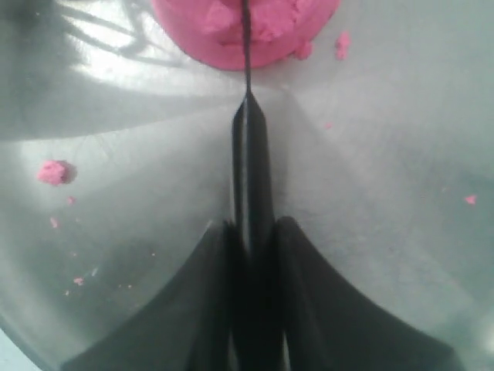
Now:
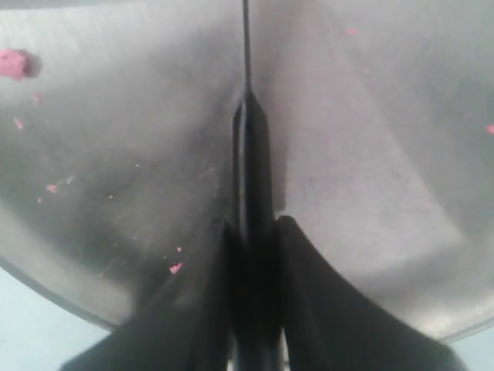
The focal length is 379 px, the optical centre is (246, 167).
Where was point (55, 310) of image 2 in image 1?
out of view
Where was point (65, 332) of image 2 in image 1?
out of view
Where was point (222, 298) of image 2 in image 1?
on the gripper
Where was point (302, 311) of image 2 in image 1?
on the gripper
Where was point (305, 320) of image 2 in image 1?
on the gripper
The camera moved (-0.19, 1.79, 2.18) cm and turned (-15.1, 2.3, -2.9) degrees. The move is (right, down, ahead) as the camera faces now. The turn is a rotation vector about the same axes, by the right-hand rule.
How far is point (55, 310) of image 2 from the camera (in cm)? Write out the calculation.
Match in image 1: out of view, so can't triangulate
Depth ~ 13.6 cm
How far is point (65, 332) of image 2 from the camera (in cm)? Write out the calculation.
Match in image 1: out of view, so can't triangulate
Depth ~ 13.8 cm
